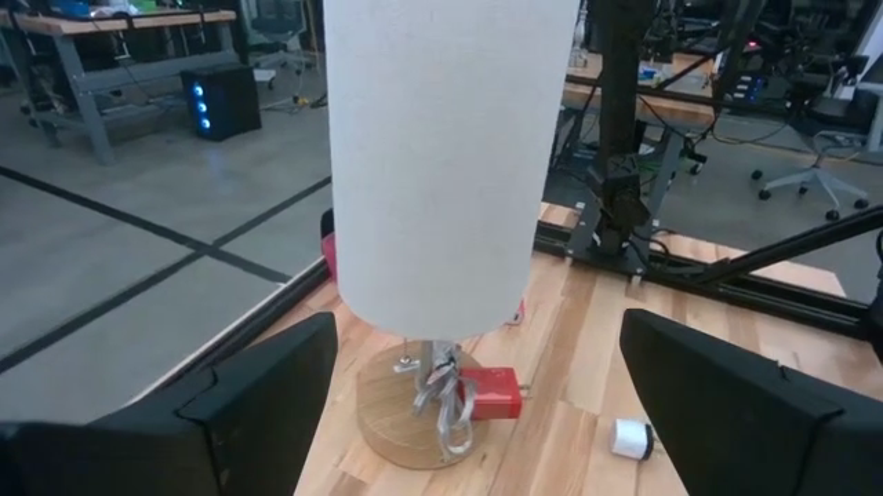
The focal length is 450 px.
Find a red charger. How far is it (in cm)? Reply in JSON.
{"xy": [498, 391], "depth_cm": 43.1}
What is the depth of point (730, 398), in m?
0.07
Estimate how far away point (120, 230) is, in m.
2.38
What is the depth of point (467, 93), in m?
0.24
